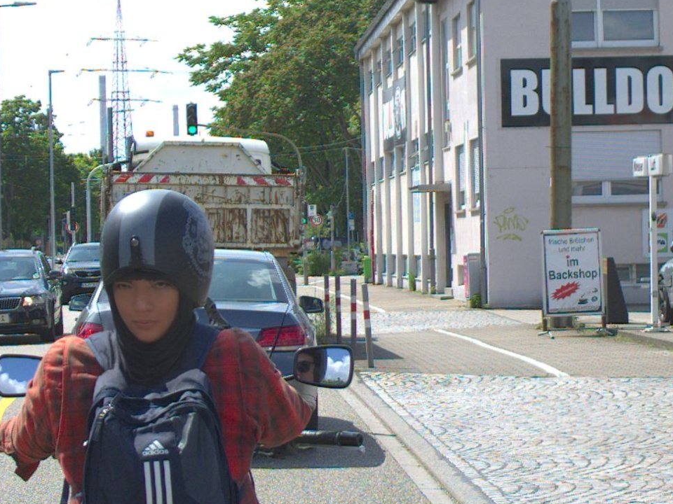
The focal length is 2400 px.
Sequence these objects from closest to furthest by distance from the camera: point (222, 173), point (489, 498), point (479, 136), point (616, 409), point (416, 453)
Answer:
point (489, 498), point (416, 453), point (616, 409), point (222, 173), point (479, 136)

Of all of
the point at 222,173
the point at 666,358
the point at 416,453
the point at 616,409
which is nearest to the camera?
the point at 416,453

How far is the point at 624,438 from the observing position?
17789 millimetres

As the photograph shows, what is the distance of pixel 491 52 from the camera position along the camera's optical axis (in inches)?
2080

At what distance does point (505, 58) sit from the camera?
49793 millimetres

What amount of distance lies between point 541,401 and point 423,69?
166 ft

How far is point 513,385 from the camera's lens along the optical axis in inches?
959

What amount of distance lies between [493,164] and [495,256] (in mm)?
3339

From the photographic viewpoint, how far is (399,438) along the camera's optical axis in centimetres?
1889

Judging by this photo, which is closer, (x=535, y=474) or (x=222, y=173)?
(x=535, y=474)

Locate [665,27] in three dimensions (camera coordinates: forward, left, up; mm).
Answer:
(50009, -6807, 4606)

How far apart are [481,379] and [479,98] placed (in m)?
30.7

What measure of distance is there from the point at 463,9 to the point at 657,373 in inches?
1367

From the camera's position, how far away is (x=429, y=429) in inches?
758

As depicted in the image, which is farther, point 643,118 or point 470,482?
point 643,118

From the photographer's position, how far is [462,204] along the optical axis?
59640mm

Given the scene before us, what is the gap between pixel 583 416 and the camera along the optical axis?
2025cm

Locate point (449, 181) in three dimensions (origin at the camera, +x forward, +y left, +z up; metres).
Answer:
(63.61, -2.98, 1.85)

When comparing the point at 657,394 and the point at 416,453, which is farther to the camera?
the point at 657,394

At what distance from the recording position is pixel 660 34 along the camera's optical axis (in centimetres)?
5005

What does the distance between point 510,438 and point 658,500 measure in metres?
4.51

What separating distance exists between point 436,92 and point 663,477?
52.7 m

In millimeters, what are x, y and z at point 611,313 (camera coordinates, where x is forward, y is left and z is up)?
(34476, -3931, -883)
